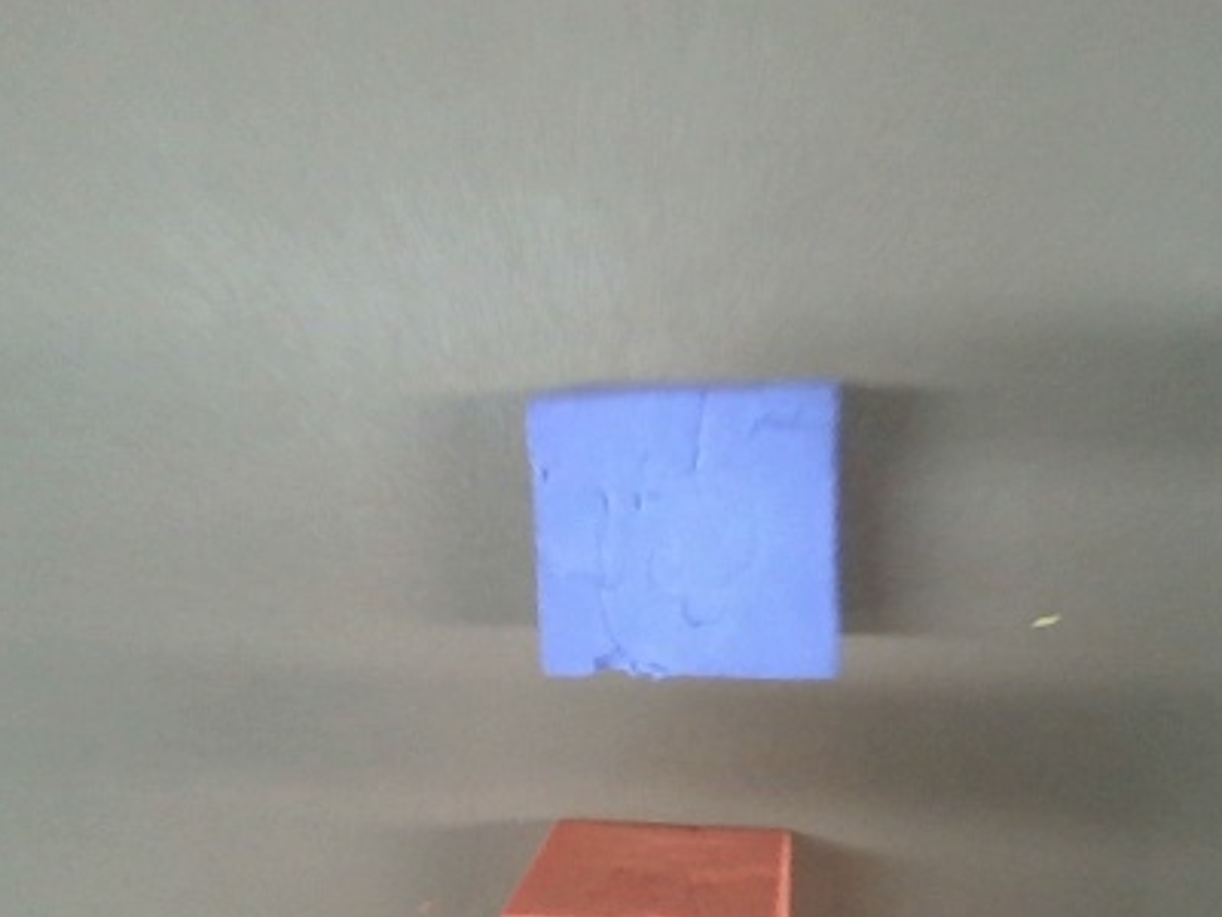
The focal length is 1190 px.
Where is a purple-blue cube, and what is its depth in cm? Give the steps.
Pixel: (682, 499)
Endpoints: (539, 530), (835, 530)
Size in the image = 835 − 539 = 296 px
Actual size ≈ 5.9 cm
Depth = focal length × actual size / size in the image = 1190 × 5.9 / 296 = 23.7 cm
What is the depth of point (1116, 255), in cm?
26.5
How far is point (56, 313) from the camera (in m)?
0.313
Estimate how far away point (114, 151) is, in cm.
30.1
